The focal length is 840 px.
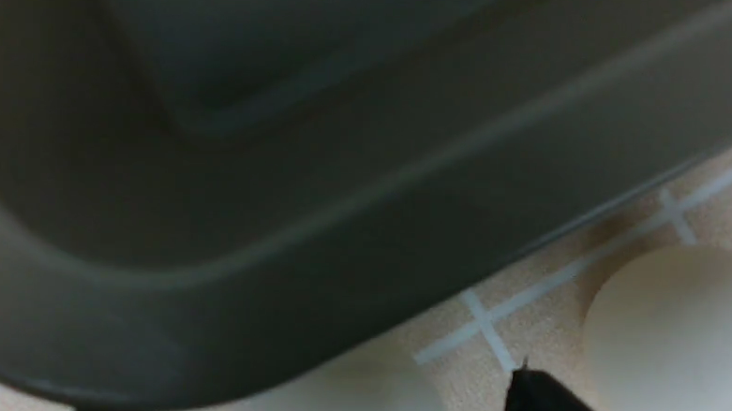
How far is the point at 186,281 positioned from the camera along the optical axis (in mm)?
82

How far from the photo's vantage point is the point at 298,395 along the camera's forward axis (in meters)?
0.137

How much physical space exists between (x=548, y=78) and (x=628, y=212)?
10.0 cm

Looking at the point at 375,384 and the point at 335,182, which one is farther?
the point at 375,384

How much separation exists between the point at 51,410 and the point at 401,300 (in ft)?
0.344

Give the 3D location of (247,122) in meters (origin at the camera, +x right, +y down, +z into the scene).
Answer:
(-0.024, -0.017, 0.172)

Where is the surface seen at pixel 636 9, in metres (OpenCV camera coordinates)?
(0.033, -0.024, 0.106)

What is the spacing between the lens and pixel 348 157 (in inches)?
3.81

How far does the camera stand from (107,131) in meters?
0.129

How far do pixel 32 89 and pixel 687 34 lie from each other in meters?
0.079

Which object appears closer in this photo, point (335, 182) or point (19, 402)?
point (335, 182)

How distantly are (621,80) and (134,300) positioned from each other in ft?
0.179

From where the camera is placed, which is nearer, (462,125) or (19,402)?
(462,125)

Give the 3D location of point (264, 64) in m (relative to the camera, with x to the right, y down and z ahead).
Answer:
(-0.021, -0.029, 0.174)

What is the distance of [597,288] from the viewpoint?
182 mm

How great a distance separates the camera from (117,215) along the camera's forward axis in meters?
0.093

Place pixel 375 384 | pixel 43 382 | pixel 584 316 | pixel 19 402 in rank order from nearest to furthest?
pixel 43 382, pixel 375 384, pixel 19 402, pixel 584 316

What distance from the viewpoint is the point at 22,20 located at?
12.1 cm

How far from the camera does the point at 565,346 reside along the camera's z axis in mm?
180

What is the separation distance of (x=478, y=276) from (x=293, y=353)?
0.067 feet

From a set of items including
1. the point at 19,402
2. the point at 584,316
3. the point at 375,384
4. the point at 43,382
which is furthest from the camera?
the point at 584,316

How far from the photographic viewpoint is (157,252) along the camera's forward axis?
85mm

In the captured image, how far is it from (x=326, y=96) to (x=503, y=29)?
0.122 ft
